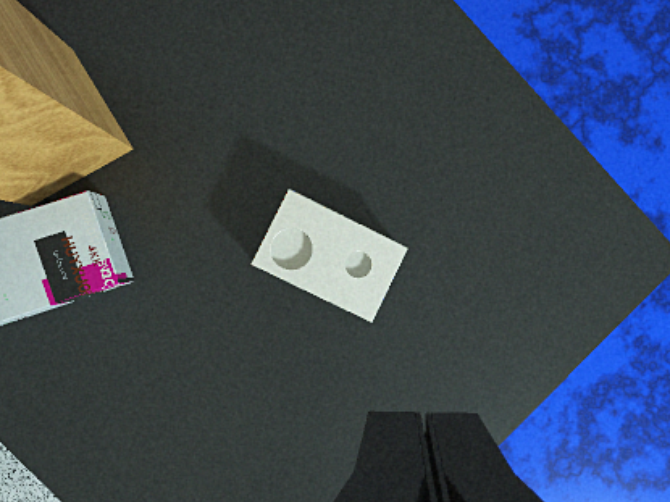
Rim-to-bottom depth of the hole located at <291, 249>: 0.7cm
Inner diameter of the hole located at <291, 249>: 2.8cm
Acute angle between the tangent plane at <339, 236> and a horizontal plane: 0 degrees
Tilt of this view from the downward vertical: 2 degrees
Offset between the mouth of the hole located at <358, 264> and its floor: 0.6cm
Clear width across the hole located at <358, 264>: 1.8cm
